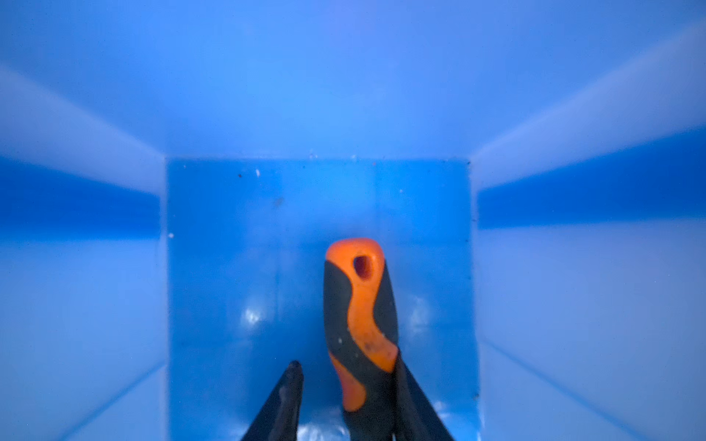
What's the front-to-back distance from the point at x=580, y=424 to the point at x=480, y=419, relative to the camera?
Approx. 4.0 cm.

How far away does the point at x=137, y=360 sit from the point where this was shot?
Approx. 8.0 cm.

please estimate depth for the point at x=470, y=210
Approx. 10.7 cm.

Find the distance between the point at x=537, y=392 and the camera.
Approx. 7.7 cm.

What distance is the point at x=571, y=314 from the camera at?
Approx. 6.6 cm.

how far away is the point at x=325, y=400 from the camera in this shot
Approx. 10.1 cm.

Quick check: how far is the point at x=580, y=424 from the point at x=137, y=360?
Approx. 13.1 cm.

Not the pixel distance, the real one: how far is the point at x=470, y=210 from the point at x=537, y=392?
Approx. 6.4 cm.

